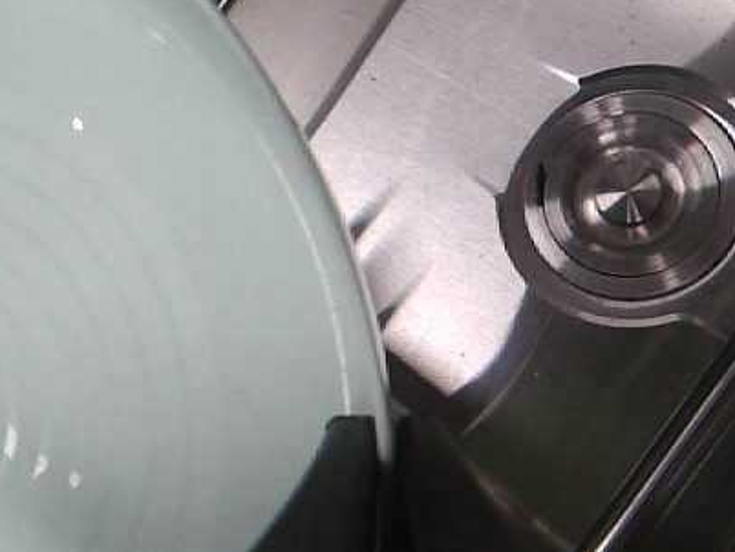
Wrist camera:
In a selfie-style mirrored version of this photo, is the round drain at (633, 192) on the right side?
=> no
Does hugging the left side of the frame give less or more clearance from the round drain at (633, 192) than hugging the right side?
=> more
